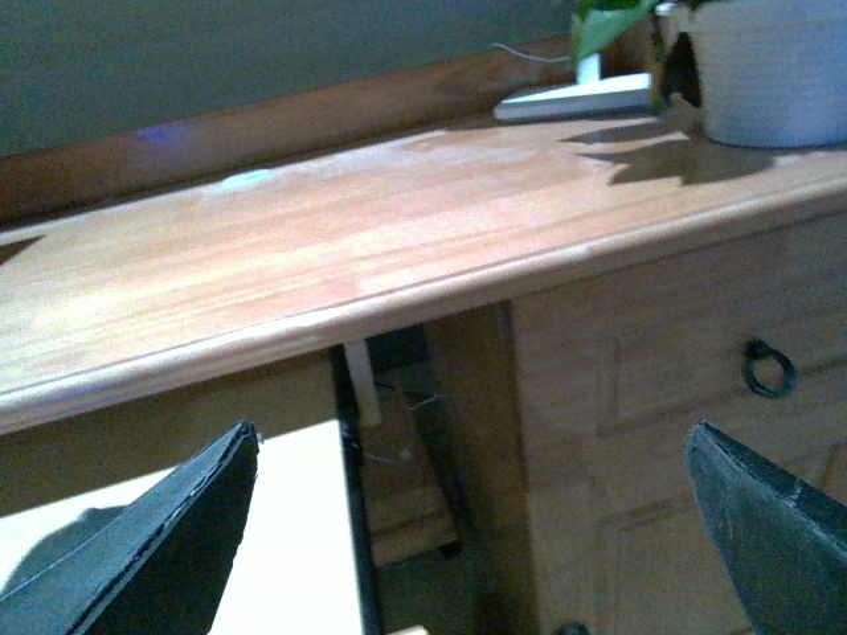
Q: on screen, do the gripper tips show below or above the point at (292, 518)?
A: above
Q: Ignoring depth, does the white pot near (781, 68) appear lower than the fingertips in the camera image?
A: no
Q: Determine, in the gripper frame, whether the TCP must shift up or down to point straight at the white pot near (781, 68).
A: up
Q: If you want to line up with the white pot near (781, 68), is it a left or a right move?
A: right
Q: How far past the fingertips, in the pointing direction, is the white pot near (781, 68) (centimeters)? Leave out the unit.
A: 36.1
